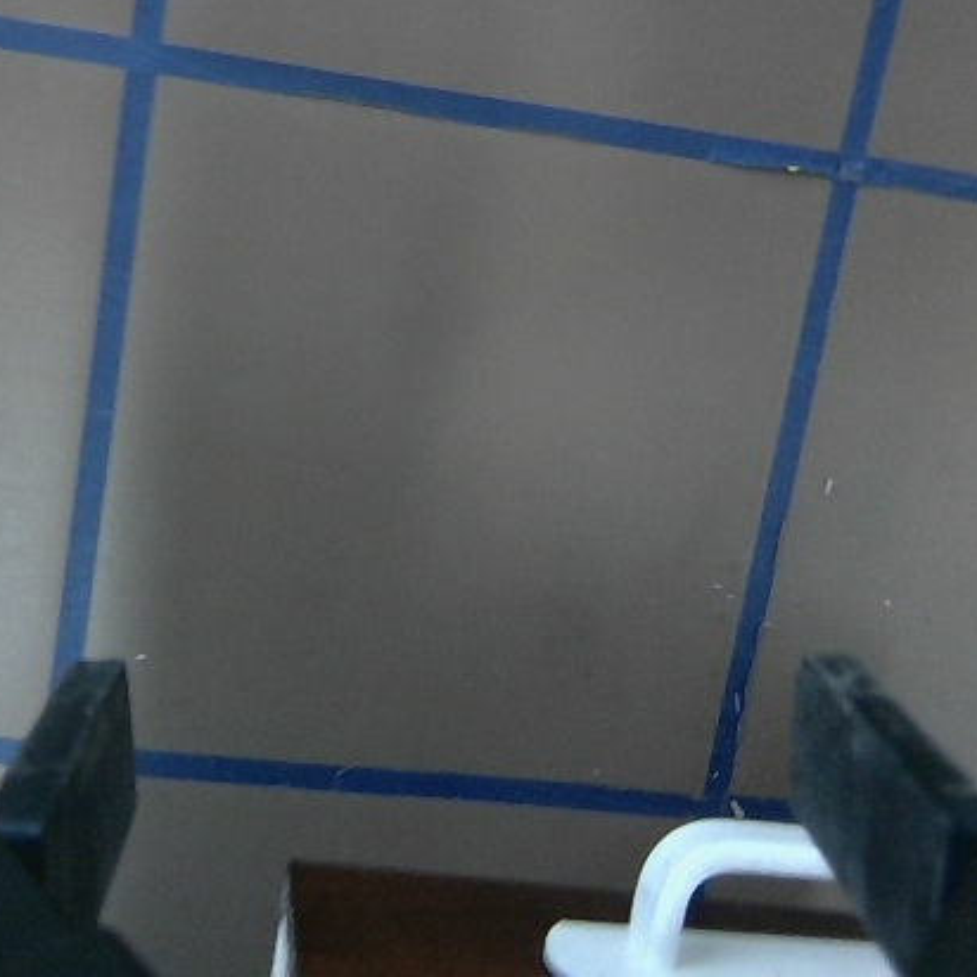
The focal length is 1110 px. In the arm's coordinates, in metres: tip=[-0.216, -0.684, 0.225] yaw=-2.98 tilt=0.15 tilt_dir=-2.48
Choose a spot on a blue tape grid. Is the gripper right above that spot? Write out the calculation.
Blue tape grid: at (138, 53)
Spot straight below the gripper: (347, 430)
Error right in the image ≈ -0.065 m
Error up in the image ≈ 0.125 m
Image right, in the arm's axes = (cos(yaw), sin(yaw)) = (cos(-2.98), sin(-2.98)) = (-0.987, -0.161)
Image up, in the arm's axes = (-sin(yaw), cos(yaw)) = (0.161, -0.987)
Move = error right * image right + error up * image up = -0.065 * (-0.987, -0.161) + 0.125 * (0.161, -0.987) = (0.084, -0.113) m
New position = tip + move = (-0.216, -0.684) + (0.084, -0.113) = (-0.132, -0.797) m
Length of the move = sqrt(0.084^2 + (-0.113)^2) = 0.141 m
Lined up (within 0.02 m)? 0.141 >= 0.02, so no
